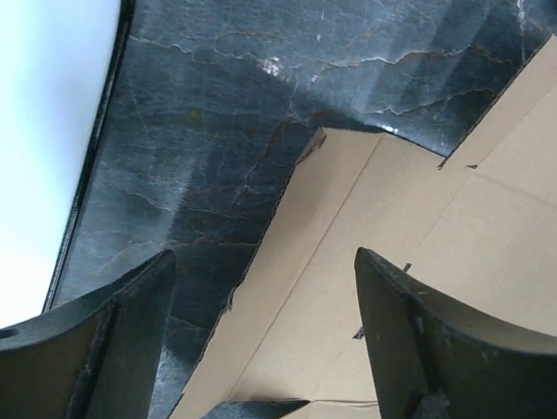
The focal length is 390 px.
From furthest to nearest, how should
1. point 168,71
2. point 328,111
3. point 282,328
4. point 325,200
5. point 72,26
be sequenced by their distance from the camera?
point 282,328, point 325,200, point 328,111, point 168,71, point 72,26

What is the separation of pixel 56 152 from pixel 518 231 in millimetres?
239

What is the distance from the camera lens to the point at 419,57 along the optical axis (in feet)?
0.507

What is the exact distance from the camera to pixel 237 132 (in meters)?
0.149

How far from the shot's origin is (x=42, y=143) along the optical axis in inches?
4.43

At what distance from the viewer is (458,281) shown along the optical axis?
242mm

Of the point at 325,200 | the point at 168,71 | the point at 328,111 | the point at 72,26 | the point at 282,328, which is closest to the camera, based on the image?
the point at 72,26

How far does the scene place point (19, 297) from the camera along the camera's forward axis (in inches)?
5.56

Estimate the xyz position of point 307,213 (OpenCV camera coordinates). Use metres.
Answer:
(0.013, 0.002, 0.175)

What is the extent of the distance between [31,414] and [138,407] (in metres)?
0.049

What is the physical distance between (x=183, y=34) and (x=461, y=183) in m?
0.148

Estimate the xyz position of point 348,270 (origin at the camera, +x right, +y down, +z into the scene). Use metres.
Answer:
(0.037, 0.032, 0.208)

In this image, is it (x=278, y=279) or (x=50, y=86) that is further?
(x=278, y=279)

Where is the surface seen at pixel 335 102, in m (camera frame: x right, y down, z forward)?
(0.022, -0.042, 0.155)

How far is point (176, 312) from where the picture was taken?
19.0 cm

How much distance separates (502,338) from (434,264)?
16.6 cm

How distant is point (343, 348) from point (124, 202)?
6.44 inches

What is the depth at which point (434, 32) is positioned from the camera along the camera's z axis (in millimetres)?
150

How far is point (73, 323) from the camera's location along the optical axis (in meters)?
0.078

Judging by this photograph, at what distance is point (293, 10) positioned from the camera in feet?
0.432

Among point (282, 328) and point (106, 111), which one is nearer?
point (106, 111)

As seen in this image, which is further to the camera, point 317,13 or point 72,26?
point 317,13

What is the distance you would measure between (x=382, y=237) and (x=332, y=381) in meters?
0.118
